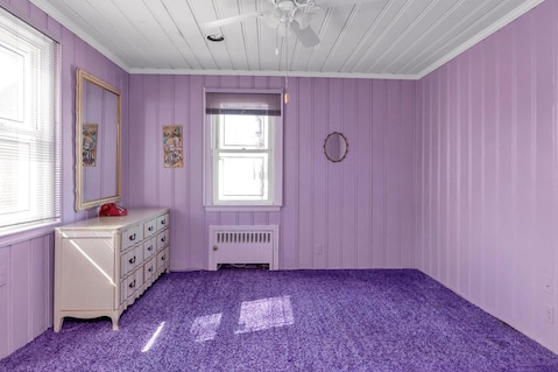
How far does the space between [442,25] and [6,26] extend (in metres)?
3.17

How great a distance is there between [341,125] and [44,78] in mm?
3037

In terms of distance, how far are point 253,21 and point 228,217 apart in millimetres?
2300

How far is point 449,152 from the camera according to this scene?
346cm

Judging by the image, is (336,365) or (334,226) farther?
(334,226)

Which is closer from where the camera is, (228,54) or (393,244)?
(228,54)

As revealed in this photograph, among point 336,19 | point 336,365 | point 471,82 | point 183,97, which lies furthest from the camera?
point 183,97

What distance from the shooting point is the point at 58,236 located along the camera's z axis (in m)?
2.55

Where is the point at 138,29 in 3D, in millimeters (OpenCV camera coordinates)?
(-1229, -1367, 2873)

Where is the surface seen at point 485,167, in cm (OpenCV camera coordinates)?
(181, -17, 292)

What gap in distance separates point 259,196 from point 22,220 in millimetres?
2447

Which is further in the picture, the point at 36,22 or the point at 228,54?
the point at 228,54

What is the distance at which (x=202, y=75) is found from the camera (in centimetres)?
405

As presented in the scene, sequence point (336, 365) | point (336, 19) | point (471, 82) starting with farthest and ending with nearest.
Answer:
point (471, 82) → point (336, 19) → point (336, 365)

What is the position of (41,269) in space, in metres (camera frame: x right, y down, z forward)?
(-1.73, 0.61, 2.49)

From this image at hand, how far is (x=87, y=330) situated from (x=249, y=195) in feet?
7.19

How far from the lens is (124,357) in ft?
7.36

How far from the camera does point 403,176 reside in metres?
4.23

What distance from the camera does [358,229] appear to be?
13.8 ft

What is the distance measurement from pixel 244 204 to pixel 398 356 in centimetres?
241

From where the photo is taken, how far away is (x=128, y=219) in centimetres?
303

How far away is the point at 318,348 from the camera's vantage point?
235cm

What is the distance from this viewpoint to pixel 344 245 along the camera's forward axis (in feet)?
13.8
